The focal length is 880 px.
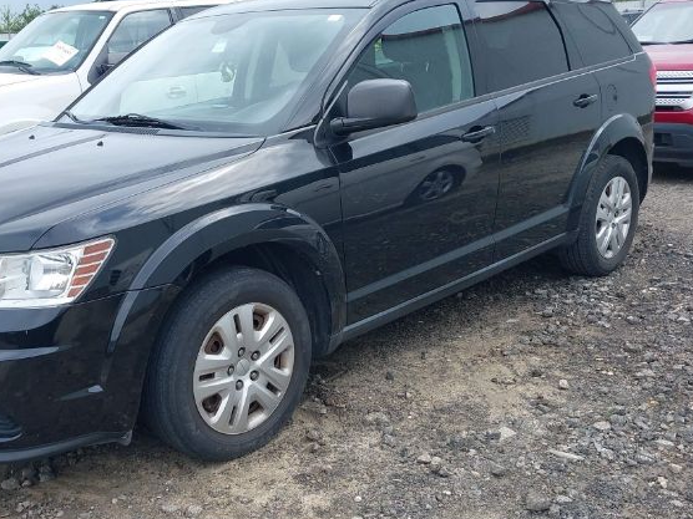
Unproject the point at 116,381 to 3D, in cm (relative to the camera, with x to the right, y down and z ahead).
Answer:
(-81, 43, 302)

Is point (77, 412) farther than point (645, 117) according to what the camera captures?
No

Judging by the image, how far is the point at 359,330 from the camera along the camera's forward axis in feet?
13.3

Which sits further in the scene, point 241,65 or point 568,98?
point 568,98

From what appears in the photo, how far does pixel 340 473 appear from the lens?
136 inches

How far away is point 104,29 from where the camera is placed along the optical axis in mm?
7704

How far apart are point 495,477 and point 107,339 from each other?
5.20ft

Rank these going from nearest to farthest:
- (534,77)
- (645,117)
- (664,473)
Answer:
(664,473)
(534,77)
(645,117)

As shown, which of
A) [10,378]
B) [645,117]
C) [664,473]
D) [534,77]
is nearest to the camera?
[10,378]

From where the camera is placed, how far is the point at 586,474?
3443mm

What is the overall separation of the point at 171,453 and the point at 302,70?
1777mm

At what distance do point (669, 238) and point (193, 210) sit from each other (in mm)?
4573

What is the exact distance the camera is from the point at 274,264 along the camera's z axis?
12.1 ft

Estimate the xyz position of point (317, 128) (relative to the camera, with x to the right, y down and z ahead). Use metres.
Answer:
(-0.13, -0.55, 3.74)

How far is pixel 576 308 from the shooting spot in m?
5.27

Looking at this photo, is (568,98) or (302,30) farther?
(568,98)

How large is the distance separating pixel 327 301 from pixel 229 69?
1267 millimetres

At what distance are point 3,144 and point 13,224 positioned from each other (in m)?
1.25

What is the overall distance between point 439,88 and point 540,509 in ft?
7.00

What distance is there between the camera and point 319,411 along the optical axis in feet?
13.0

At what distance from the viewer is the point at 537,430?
3.81 metres

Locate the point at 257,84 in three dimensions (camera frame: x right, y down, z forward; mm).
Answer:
(-410, -805, 4024)

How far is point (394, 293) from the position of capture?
4161mm
